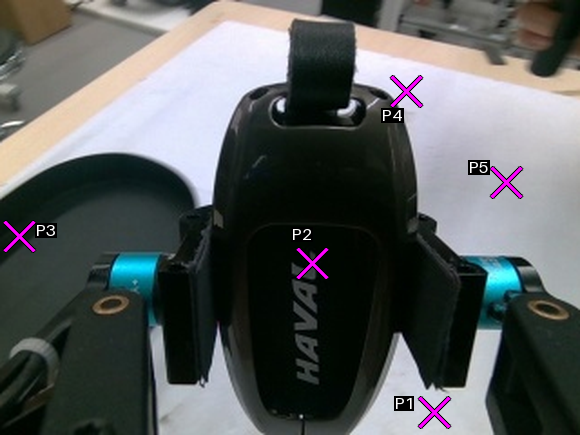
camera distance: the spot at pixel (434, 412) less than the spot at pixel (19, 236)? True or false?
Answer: true
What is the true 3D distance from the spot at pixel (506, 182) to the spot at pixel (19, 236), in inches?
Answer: 16.5
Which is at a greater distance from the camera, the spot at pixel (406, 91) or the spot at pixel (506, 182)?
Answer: spot at pixel (406, 91)
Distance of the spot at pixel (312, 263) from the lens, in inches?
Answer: 3.1
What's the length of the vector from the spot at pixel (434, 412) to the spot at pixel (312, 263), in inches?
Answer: 7.9
